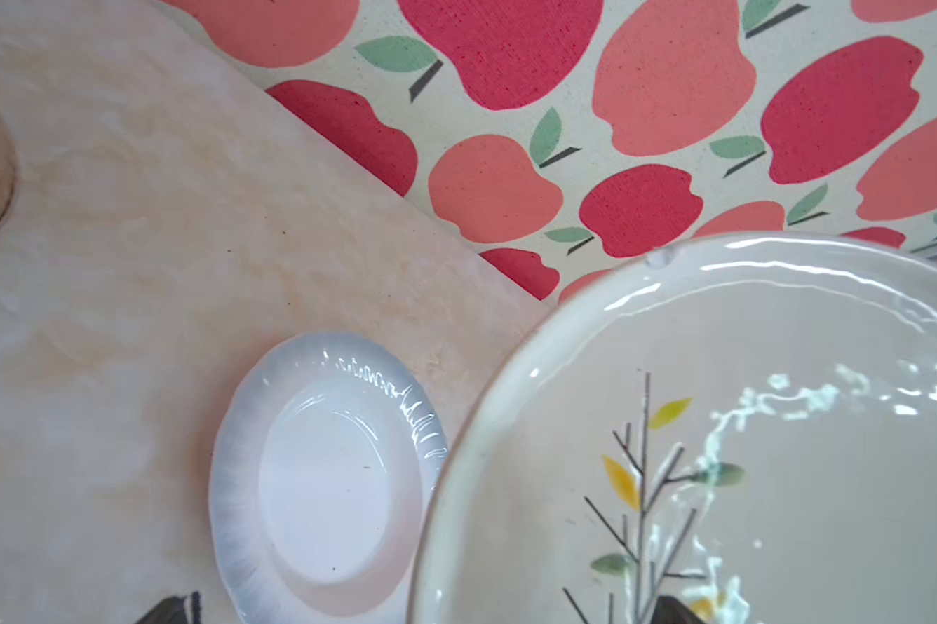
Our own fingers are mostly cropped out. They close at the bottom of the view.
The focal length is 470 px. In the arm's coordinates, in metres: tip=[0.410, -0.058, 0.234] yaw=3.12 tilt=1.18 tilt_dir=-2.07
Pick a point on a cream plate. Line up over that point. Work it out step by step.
Cream plate: pixel (811, 378)
Where the gripper would land: (79, 620)
Error right in the image ~ 0.087 m
Error up in the image ~ 0.057 m
Image right, in the arm's axes = (cos(yaw), sin(yaw)) = (cos(3.12), sin(3.12)) = (-1.000, 0.022)
Image up, in the arm's axes = (-sin(yaw), cos(yaw)) = (-0.022, -1.000)
Move = error right * image right + error up * image up = 0.087 * (-1.000, 0.022) + 0.057 * (-0.022, -1.000) = (-0.088, -0.055) m
Target = tip + move = (0.410, -0.058) + (-0.088, -0.055) = (0.322, -0.113) m
Length of the move = sqrt((-0.088)**2 + (-0.055)**2) = 0.104 m
Lined up before moving (within 0.02 m)? 0.104 >= 0.02, so no
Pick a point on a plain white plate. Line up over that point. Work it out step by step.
Plain white plate: pixel (329, 444)
Where the gripper would land: (79, 620)
Error right in the image ~ 0.130 m
Error up in the image ~ 0.109 m
Image right, in the arm's axes = (cos(yaw), sin(yaw)) = (cos(3.12), sin(3.12)) = (-1.000, 0.022)
Image up, in the arm's axes = (-sin(yaw), cos(yaw)) = (-0.022, -1.000)
Move = error right * image right + error up * image up = 0.130 * (-1.000, 0.022) + 0.109 * (-0.022, -1.000) = (-0.132, -0.106) m
Target = tip + move = (0.410, -0.058) + (-0.132, -0.106) = (0.278, -0.164) m
Length of the move = sqrt((-0.132)**2 + (-0.106)**2) = 0.169 m
Lined up before moving (within 0.02 m)? 0.169 >= 0.02, so no
